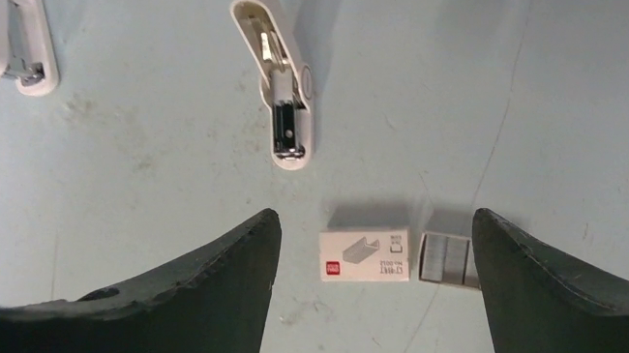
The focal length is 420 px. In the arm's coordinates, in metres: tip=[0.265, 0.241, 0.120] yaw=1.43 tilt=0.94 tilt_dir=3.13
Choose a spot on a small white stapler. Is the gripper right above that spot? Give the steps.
Small white stapler: pixel (6, 34)
Spot straight below the gripper: (408, 204)
Gap right in the picture ≈ -0.256 m
Gap up in the picture ≈ 0.113 m
Picture right, in the arm's axes = (cos(yaw), sin(yaw)) = (cos(1.43), sin(1.43)) = (0.140, 0.990)
Picture up, in the arm's axes = (-sin(yaw), cos(yaw)) = (-0.990, 0.140)
Move = gap right × picture right + gap up × picture up = -0.256 × (0.140, 0.990) + 0.113 × (-0.990, 0.140) = (-0.148, -0.238) m
Target = tip + move = (0.265, 0.241) + (-0.148, -0.238) = (0.117, 0.003) m
Length of the move = √((-0.148)² + (-0.238)²) = 0.280 m
Lined up (within 0.02 m)? 0.280 ≥ 0.02, so no
